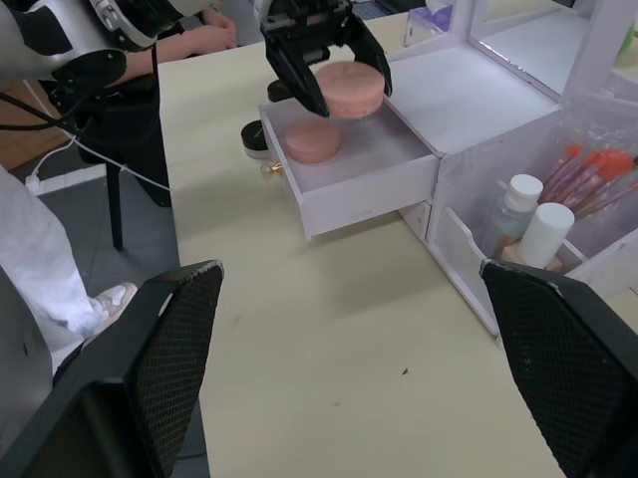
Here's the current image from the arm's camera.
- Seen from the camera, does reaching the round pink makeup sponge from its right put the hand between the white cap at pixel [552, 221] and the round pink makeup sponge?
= yes
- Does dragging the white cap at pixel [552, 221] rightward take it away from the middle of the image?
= yes
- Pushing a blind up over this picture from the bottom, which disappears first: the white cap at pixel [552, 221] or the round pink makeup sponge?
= the white cap
